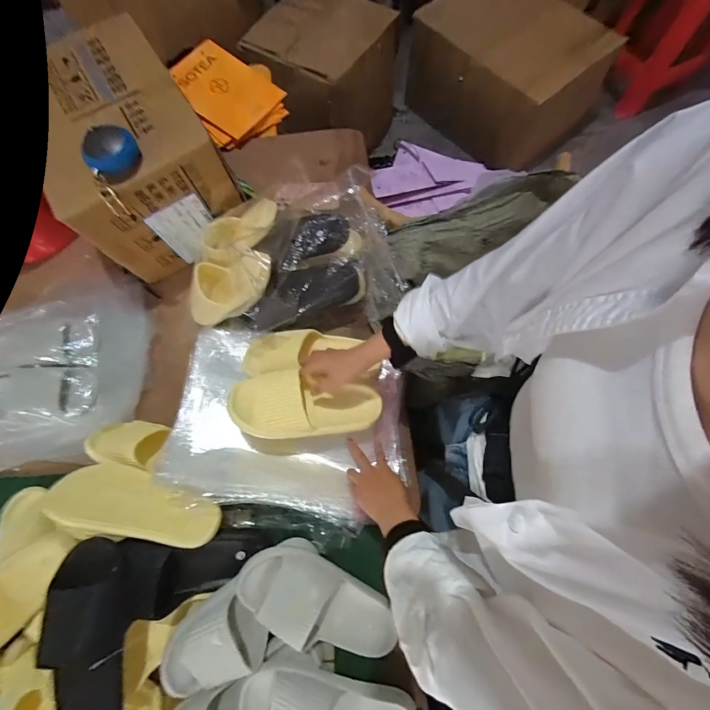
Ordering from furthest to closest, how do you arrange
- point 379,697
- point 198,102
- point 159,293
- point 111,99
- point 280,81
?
point 280,81 → point 198,102 → point 159,293 → point 111,99 → point 379,697

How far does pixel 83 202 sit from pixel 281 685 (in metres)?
0.801

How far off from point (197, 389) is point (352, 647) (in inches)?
20.20

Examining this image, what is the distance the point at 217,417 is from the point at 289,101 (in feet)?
3.935

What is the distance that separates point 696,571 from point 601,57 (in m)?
1.801

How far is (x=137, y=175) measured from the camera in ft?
1.691

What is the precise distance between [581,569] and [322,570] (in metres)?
0.437

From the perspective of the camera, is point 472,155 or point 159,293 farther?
point 472,155

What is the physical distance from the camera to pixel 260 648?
20.64 inches

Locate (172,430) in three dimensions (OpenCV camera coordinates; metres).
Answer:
(-0.336, 0.139, 0.582)

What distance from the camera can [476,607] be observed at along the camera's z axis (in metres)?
0.269

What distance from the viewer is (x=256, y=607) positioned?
0.485m

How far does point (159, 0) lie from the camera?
104.2 centimetres

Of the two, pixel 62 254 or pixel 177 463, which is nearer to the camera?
pixel 177 463

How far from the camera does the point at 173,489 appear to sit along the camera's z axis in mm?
518

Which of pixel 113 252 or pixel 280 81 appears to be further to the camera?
pixel 280 81

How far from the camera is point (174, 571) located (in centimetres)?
49.5

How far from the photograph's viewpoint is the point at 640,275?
0.193 meters

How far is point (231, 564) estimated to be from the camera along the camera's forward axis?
0.528m

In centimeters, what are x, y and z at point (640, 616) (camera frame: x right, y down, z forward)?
(13.2, 12.1, 14.6)

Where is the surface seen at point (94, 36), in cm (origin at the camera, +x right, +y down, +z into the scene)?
(-47.8, -58.5, 58.1)

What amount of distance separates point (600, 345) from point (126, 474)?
25.81 inches

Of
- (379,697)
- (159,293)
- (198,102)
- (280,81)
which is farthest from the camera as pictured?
(280,81)
